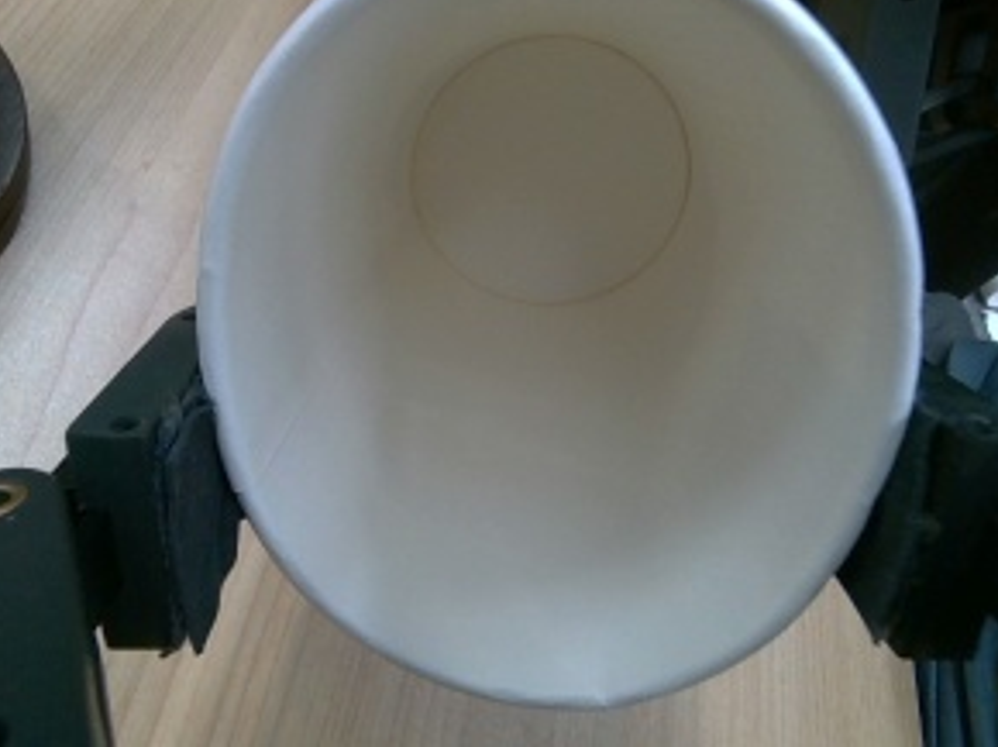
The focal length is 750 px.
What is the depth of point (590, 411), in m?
0.10
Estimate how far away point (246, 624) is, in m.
0.16
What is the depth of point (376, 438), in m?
0.09
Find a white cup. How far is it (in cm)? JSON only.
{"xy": [566, 263], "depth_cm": 12.1}
